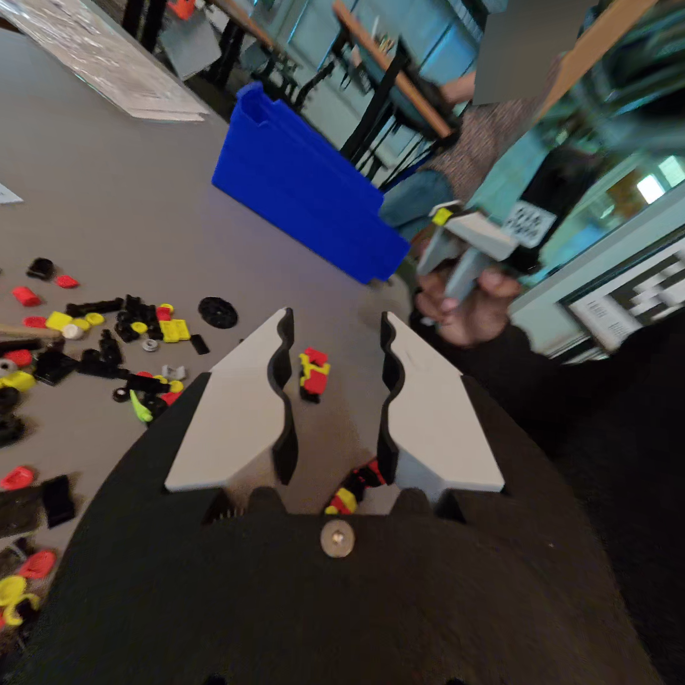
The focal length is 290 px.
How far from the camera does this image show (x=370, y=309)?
17.59 inches

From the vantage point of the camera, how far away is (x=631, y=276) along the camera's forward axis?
26.79 inches

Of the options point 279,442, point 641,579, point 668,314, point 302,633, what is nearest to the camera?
point 302,633

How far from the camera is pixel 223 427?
7.5cm

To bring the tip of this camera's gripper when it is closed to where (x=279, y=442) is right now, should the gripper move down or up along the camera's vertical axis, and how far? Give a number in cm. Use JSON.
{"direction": "down", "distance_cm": 3.9}

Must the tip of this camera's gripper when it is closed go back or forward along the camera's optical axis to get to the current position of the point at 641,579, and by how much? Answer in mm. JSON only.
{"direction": "forward", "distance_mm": 25}

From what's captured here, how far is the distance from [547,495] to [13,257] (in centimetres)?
26.7

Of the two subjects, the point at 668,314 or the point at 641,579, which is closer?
the point at 641,579

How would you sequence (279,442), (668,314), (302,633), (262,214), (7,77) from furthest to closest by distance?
(668,314) > (262,214) > (7,77) > (279,442) > (302,633)

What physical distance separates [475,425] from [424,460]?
0.75 inches

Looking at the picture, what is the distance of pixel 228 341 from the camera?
0.23 metres

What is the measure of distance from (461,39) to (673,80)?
13.656 ft

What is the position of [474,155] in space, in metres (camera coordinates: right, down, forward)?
(0.648, -0.917, 1.412)

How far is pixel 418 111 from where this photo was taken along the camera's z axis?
135.3 centimetres

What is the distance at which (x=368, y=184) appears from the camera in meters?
0.56

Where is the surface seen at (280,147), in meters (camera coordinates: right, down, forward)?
(-0.072, -0.227, 0.334)

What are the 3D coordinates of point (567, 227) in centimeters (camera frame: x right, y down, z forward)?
(286.0, -146.1, 364.8)

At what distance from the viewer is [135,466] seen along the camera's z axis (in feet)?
0.21

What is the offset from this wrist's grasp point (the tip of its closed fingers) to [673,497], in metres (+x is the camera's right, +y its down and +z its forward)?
(0.224, 0.119, 0.043)

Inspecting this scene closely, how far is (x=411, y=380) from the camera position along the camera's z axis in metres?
0.09

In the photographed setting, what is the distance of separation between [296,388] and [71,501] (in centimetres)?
14.9

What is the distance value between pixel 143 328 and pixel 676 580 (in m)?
0.36

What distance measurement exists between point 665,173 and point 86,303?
4.68 m

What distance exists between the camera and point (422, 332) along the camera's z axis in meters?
0.33

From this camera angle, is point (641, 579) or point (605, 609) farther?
point (641, 579)

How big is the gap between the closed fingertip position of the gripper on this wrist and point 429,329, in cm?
19.3

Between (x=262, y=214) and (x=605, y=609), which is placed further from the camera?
(x=262, y=214)
